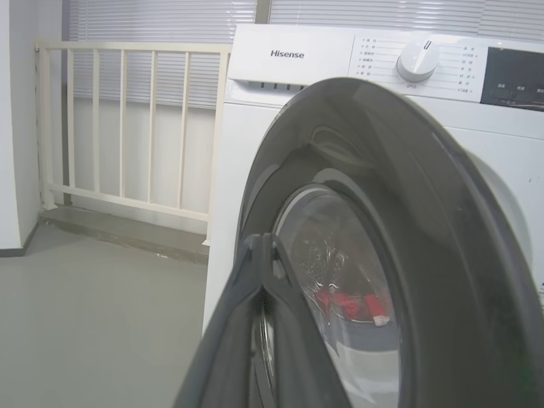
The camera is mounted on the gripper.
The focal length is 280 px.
The depth at the spot at pixel [95, 88] is 4.7 feet.
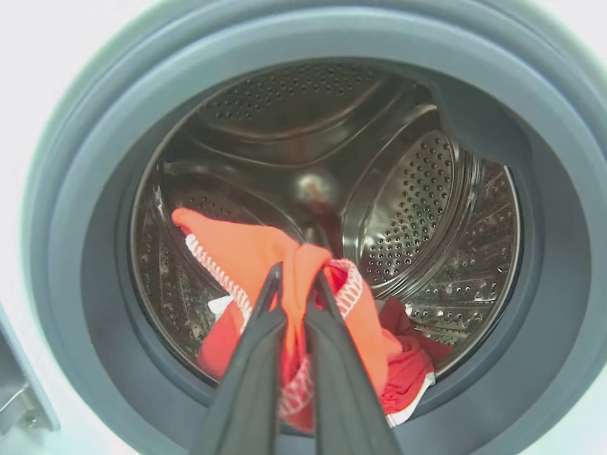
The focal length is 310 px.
The depth at the spot at pixel [538, 202] is 0.6 feet.
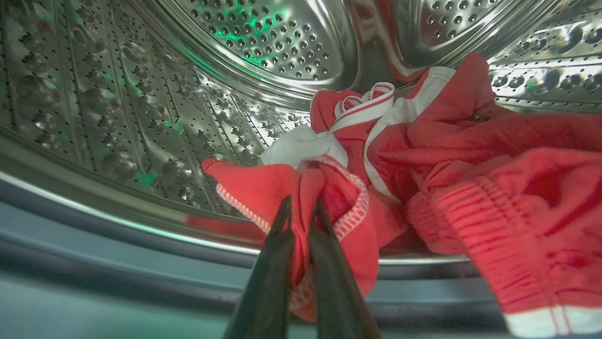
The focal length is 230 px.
The depth at the spot at pixel [365, 27] is 0.9 feet.
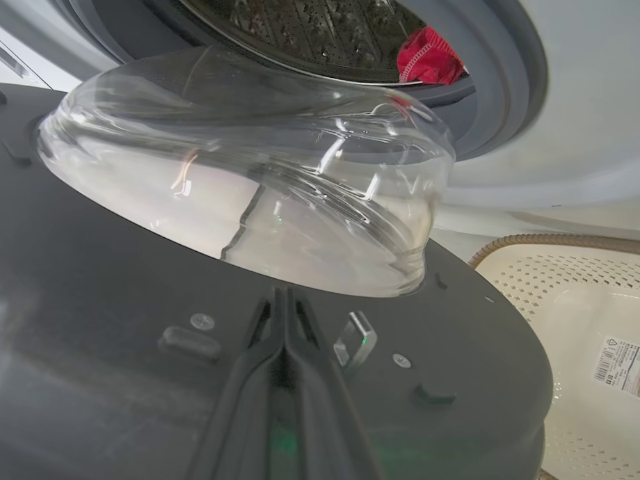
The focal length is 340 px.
The depth at the spot at pixel [610, 197] is 0.9 feet.
